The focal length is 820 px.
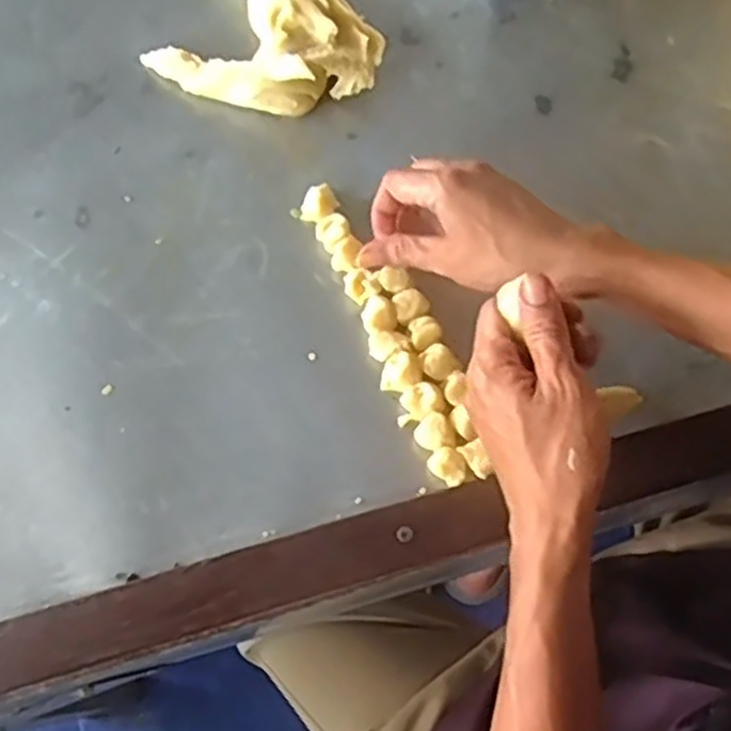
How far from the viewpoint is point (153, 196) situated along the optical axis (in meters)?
0.55

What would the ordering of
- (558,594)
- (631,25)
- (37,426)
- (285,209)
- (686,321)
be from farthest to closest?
(631,25)
(285,209)
(37,426)
(686,321)
(558,594)

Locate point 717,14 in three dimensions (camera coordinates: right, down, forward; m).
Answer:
(0.260, -0.259, 0.617)

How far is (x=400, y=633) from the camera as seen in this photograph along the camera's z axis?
23.70 inches

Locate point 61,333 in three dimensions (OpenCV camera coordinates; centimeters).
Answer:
(-19.1, -2.0, 51.0)

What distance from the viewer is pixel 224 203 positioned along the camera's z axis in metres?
0.55

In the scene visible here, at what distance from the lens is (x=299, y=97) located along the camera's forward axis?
558 millimetres

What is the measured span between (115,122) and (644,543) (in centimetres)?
48.7

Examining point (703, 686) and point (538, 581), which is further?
point (703, 686)

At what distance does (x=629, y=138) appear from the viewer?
574 mm

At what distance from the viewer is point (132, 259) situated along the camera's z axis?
53.2 cm

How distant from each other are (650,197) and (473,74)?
152mm

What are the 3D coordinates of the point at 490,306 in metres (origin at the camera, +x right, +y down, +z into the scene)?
(0.064, -0.030, 0.422)

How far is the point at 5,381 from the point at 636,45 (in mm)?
494

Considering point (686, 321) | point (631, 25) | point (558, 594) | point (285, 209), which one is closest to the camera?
point (558, 594)

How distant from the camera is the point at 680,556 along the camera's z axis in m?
0.59

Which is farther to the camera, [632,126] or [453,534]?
[632,126]

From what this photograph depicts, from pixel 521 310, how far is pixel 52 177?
1.098 feet

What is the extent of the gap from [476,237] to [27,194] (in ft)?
0.99

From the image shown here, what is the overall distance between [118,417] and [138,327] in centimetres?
6.1

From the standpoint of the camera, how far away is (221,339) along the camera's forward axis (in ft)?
1.69

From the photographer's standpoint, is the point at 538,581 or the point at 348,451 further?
the point at 348,451

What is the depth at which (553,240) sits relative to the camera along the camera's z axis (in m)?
0.46
